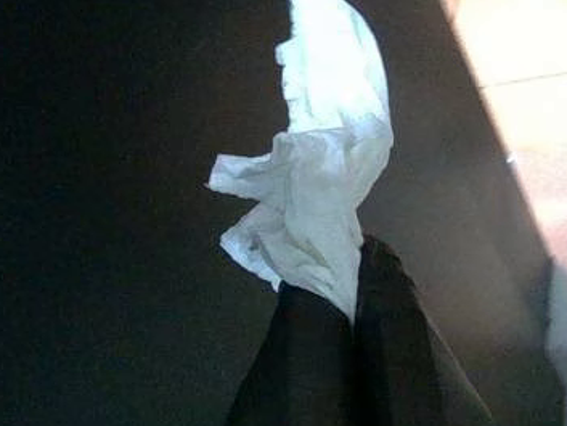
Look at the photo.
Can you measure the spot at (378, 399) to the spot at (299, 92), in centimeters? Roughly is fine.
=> Roughly 5 centimeters.
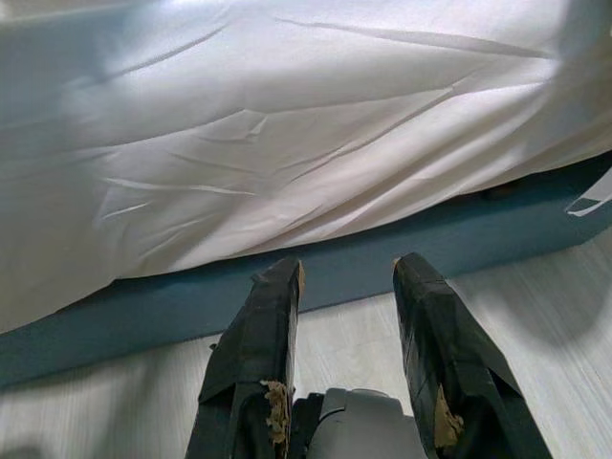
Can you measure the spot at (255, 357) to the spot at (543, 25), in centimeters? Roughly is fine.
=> Roughly 25 centimeters.
